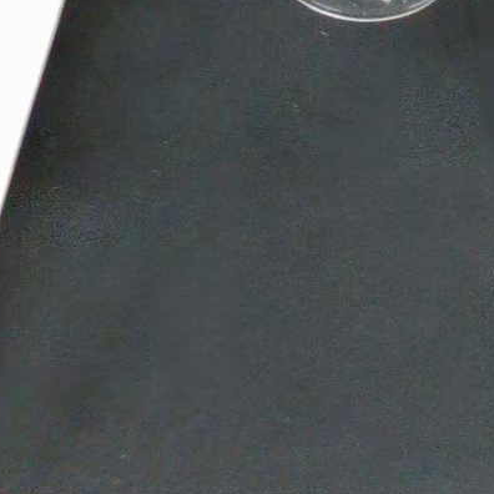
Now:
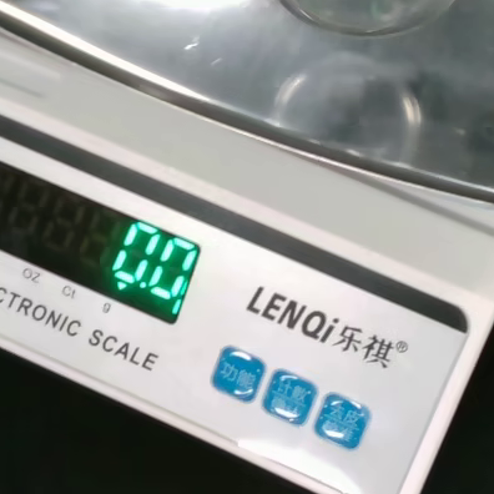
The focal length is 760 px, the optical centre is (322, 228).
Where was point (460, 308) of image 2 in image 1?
out of view
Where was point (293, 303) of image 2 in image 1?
out of view
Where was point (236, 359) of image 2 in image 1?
out of view
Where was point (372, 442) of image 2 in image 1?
out of view
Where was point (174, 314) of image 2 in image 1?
out of view
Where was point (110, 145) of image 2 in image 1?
out of view
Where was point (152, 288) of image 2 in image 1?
out of view
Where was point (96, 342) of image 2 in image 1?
out of view
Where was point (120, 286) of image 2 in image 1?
out of view
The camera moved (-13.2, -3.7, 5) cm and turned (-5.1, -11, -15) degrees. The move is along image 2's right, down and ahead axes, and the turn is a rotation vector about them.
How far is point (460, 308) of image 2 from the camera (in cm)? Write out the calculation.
Same point in image 1: out of view, so can't triangulate
Depth by eye ≈ 20.7 cm
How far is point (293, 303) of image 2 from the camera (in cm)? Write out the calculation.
Same point in image 1: out of view, so can't triangulate
Depth by eye ≈ 21.4 cm
